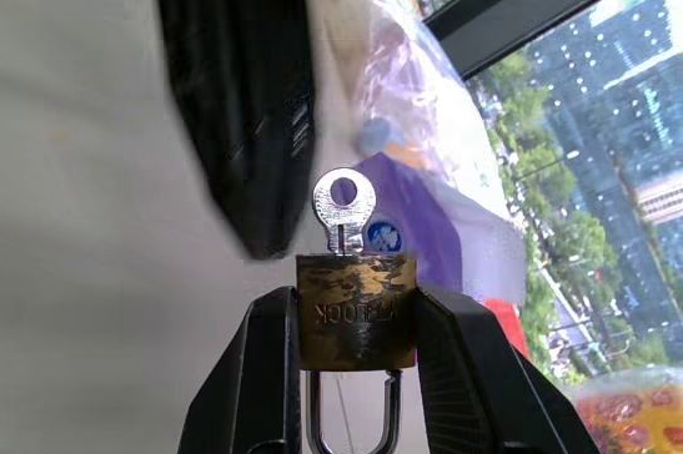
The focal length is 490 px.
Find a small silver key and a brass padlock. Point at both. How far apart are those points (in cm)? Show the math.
Small silver key: at (342, 207), depth ≈ 10.2 cm
Brass padlock: at (357, 309), depth ≈ 9.4 cm
Difference in the image plane ≈ 2.1 cm
Depth difference = 10.2 − 9.4 = 0.8 cm
Distance = √(difference in the image plane² + depth difference²) = √(2.1² + 0.8²) = 2.2 cm
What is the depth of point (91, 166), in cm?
21.3
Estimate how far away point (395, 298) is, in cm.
9.5
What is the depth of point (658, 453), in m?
0.338
